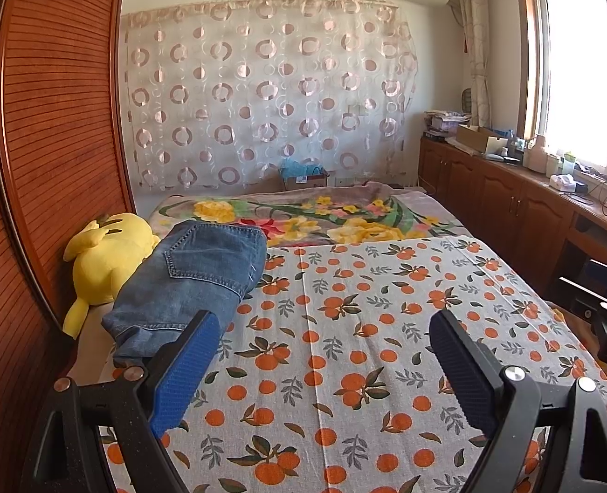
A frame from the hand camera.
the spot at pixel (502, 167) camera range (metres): 1.3
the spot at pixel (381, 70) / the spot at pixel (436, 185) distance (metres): 1.0
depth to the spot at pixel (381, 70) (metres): 1.8
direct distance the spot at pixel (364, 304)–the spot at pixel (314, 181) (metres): 1.6
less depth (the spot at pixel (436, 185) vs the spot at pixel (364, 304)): spot at pixel (364, 304)
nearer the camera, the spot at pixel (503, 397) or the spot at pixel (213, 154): spot at pixel (503, 397)
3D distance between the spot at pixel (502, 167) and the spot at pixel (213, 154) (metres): 1.9
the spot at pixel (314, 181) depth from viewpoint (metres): 1.9
